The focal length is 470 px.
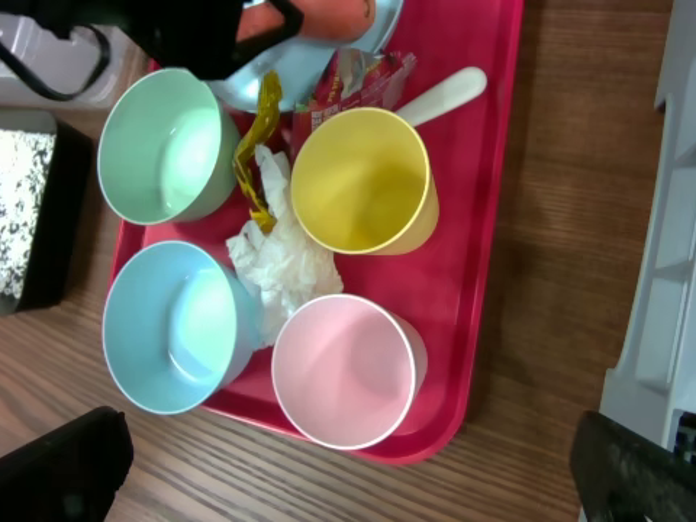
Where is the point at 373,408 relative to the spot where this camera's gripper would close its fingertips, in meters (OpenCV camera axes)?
(0.016, 0.053, 0.184)

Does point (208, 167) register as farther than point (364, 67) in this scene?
Yes

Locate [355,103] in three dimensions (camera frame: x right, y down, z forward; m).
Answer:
(0.005, -0.091, 0.272)

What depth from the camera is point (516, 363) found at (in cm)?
28.4

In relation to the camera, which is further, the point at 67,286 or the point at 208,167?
the point at 67,286

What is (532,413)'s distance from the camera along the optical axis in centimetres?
27.8

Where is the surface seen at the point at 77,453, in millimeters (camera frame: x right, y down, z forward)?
(-45, 32, 78)

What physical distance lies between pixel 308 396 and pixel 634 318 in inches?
6.80

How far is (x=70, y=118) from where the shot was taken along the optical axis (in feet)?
1.491

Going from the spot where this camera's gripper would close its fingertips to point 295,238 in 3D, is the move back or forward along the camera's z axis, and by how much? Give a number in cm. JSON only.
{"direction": "forward", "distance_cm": 19.6}

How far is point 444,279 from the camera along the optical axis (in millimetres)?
303

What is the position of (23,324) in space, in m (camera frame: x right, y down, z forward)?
(-0.313, 0.061, 0.449)

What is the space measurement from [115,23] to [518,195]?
0.248 m

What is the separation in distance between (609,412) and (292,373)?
169 mm

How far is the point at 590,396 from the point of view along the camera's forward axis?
0.267 meters

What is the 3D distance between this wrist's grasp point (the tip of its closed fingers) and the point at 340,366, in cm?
20.8

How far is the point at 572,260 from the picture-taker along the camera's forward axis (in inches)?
10.99

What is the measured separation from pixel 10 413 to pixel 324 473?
32.7 centimetres

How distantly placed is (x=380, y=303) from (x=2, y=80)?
349 millimetres

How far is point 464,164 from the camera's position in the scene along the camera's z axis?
307 mm

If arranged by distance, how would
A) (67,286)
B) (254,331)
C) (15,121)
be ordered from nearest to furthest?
(254,331) < (67,286) < (15,121)

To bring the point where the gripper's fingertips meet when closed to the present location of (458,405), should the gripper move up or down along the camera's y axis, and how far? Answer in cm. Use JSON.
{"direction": "down", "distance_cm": 5.1}

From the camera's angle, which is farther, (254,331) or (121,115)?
(121,115)

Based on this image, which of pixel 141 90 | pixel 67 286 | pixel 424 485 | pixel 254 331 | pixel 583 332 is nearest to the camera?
pixel 583 332

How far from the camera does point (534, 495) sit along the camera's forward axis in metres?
0.272

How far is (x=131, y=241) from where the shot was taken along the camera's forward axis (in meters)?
0.397

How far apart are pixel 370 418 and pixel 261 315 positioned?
0.355 ft
